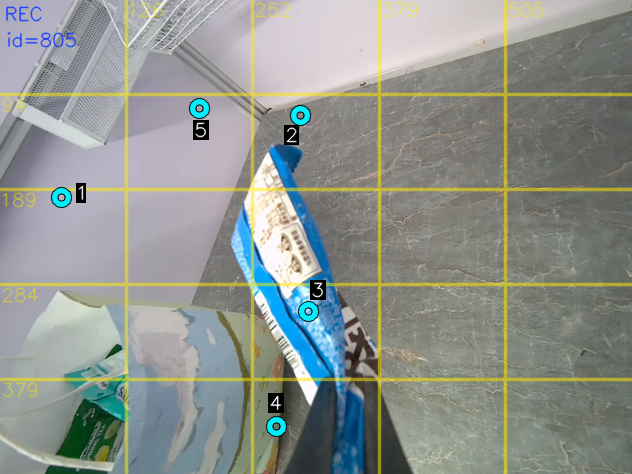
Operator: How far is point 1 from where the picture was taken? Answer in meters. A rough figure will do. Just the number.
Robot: 0.59
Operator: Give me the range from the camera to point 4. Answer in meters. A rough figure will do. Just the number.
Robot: 0.39
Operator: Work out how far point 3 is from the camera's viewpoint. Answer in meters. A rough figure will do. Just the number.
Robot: 0.10
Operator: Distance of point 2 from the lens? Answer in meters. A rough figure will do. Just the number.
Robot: 0.67
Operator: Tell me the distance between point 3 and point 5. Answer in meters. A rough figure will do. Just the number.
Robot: 0.77
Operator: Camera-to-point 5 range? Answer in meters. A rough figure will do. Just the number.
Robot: 0.73
